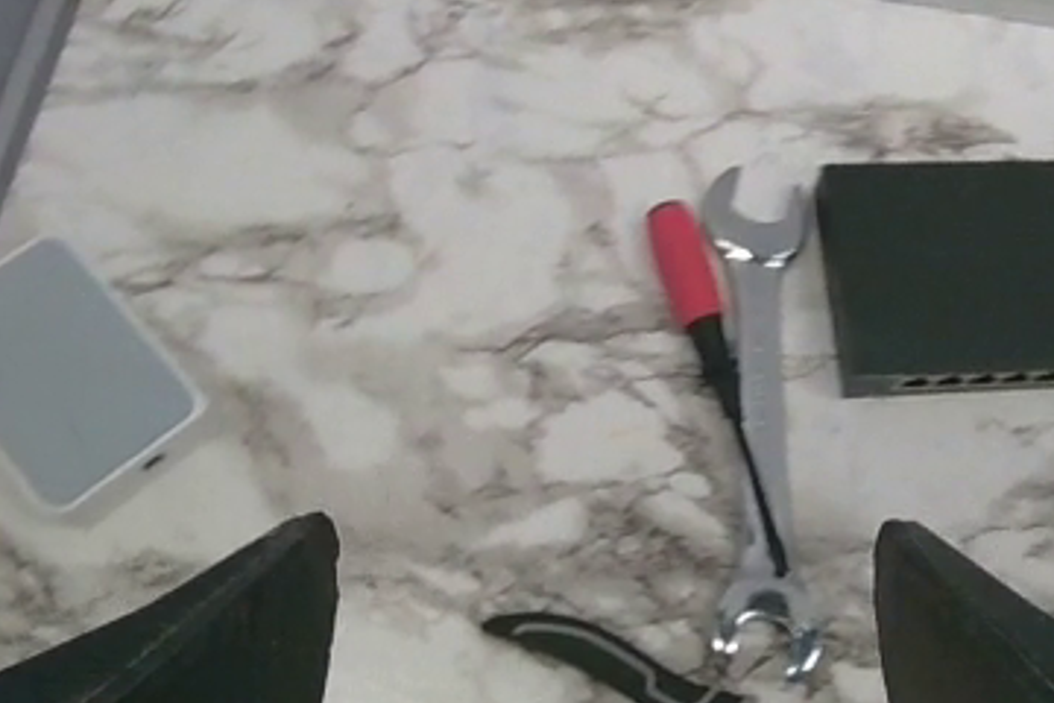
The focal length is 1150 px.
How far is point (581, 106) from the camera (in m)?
0.523
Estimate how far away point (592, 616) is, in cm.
43.9
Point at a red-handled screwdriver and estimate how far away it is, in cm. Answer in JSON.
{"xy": [677, 238], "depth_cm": 48.5}
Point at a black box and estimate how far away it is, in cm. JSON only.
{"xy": [982, 276], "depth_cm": 48.3}
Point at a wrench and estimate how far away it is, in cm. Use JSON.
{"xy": [753, 247], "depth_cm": 49.7}
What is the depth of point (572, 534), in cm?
45.0
